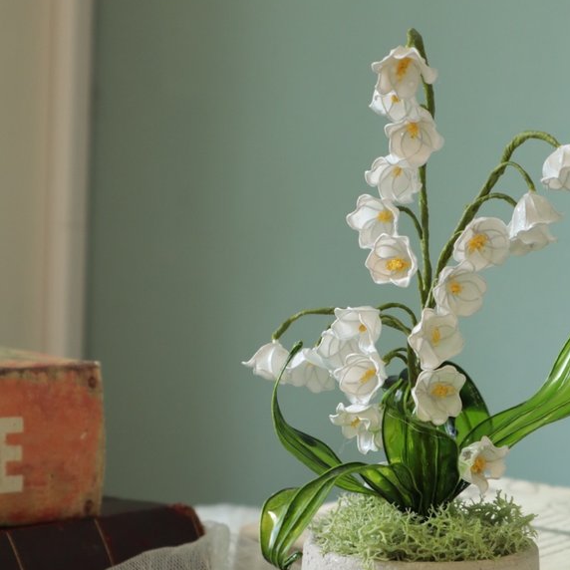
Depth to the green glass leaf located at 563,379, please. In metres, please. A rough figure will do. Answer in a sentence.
I'd say 0.65 meters.
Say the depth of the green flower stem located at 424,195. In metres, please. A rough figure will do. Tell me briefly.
0.63 meters, roughly.
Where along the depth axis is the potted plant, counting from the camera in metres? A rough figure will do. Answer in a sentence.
It's roughly 0.62 meters from the lens.
